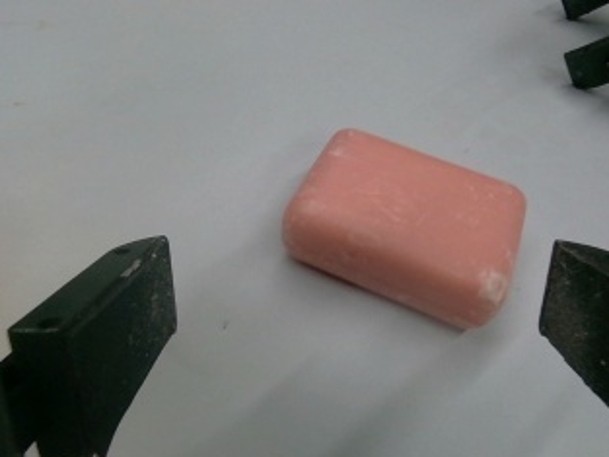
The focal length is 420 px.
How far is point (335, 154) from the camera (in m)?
0.155
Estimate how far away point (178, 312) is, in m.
0.145
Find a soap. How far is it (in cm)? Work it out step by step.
Location: (405, 226)
Edge pixels: (301, 183), (513, 268)
Span in the image = sqrt((513 - 301)^2 + (268 - 183)^2) = 228 px
Physical span ≈ 7.4 cm
Distance from the camera = focal length * physical span / span in the image = 420 * 7.4 / 228 = 13.6 cm
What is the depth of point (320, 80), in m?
0.226
